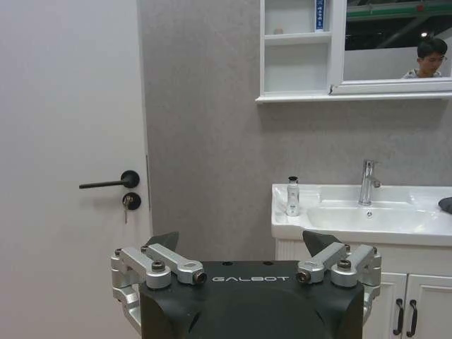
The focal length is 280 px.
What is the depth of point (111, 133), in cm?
78.0
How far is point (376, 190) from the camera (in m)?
1.204
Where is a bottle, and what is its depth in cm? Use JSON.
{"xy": [292, 211], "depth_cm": 103.0}
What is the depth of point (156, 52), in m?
1.258
